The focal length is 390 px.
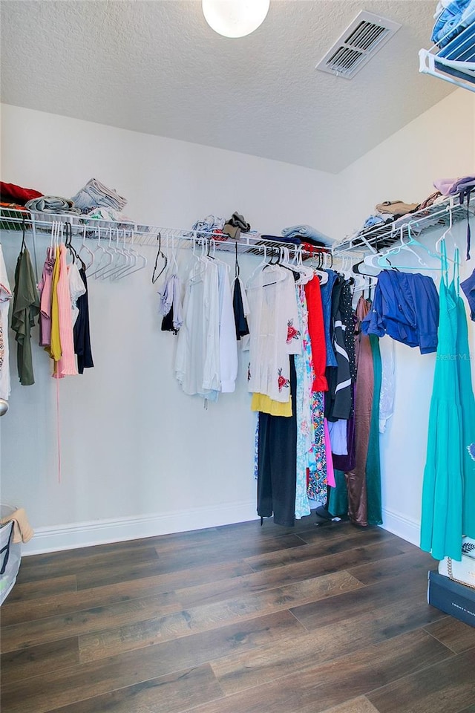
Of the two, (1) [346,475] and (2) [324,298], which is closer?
(2) [324,298]

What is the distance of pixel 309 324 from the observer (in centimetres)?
226

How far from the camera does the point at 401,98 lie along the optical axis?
222cm

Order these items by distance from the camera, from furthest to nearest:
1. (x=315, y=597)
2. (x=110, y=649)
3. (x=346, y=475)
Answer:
(x=346, y=475)
(x=315, y=597)
(x=110, y=649)

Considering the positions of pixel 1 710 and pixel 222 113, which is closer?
pixel 1 710

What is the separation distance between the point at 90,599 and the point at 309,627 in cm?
104

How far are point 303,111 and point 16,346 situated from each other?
2.19 m

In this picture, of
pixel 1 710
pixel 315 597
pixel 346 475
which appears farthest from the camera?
pixel 346 475

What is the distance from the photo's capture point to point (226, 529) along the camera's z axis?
8.57 feet

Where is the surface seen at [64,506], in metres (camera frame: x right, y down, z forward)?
(-1.05, 0.91, 2.35)

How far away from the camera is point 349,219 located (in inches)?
118

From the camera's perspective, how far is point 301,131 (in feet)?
8.25

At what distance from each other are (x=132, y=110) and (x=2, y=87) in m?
0.69

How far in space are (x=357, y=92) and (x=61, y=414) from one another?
2.53 meters

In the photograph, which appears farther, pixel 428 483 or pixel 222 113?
pixel 222 113

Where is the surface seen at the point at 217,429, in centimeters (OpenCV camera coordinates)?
(-14, 51, 271)

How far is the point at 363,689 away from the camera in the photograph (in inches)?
53.6

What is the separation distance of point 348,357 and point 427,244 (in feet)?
2.87

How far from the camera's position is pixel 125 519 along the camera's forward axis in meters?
2.47

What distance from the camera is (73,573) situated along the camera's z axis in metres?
2.09

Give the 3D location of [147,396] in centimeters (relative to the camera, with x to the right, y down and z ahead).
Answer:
(-59, 26, 253)

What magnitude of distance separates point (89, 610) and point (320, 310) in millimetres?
1910

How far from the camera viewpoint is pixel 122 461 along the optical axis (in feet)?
8.11
